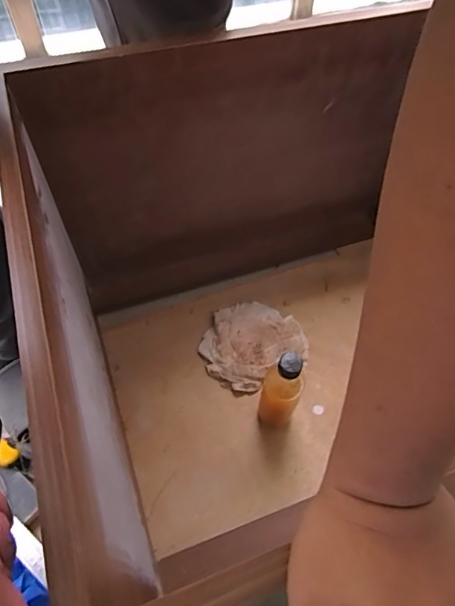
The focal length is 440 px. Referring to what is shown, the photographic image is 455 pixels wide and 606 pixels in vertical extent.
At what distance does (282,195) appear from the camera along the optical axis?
0.78m

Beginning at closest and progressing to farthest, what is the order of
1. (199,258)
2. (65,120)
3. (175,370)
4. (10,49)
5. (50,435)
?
(50,435) → (65,120) → (175,370) → (199,258) → (10,49)

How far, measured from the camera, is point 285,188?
2.514ft

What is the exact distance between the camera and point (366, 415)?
0.20m

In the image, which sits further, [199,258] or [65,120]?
[199,258]

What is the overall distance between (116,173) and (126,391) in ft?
1.12

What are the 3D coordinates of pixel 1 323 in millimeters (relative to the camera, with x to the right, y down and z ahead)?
(-329, 30, 637)

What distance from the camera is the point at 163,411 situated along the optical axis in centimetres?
70.7

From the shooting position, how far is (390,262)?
189 mm

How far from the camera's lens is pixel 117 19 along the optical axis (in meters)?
0.56

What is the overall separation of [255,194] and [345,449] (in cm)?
59.3

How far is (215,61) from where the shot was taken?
21.49 inches

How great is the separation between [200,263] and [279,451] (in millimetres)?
364

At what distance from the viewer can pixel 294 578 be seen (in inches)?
8.19

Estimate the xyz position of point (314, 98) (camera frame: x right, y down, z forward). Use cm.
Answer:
(12.8, -30.2, 64.8)

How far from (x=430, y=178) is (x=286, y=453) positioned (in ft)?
1.91

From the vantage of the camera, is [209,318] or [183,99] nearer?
[183,99]

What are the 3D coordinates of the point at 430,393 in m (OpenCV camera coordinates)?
(0.086, 0.038, 0.185)

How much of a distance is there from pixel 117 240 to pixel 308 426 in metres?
0.43

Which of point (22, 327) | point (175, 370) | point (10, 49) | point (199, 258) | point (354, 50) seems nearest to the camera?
point (22, 327)

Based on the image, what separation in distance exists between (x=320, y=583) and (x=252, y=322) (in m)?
0.59

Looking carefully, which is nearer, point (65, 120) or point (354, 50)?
point (65, 120)

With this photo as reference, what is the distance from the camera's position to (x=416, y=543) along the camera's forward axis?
0.20 m
